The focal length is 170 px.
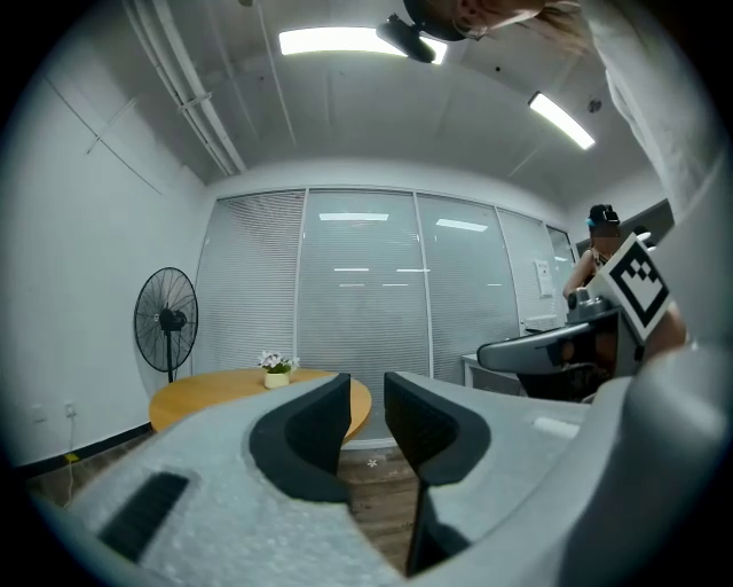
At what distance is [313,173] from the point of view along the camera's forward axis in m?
1.584

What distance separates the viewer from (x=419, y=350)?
1372 millimetres

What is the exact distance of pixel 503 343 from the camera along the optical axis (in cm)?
12.6

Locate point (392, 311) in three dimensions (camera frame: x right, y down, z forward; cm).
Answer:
(20.8, 17.5, 141.1)

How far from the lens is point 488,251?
5.400 feet

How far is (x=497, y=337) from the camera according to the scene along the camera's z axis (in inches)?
58.08

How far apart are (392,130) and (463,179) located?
1.166m

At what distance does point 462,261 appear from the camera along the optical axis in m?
1.575

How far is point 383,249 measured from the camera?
1507 mm

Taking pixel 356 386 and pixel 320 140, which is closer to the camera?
pixel 356 386

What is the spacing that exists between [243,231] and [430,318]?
191.0 cm

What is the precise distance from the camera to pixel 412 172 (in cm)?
171.9

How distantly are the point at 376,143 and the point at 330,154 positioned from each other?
0.598 metres

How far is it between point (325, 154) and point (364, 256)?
1361 millimetres

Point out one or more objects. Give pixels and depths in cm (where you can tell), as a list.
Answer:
- small flower pot (275, 369): 75.7 cm
- standing fan (167, 315)
- table (217, 391)

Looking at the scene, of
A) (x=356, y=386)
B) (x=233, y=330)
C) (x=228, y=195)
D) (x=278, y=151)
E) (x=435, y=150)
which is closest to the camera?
(x=356, y=386)

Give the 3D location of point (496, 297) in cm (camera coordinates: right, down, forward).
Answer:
(135.0, 7.7, 155.5)

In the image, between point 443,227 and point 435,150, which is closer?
point 443,227
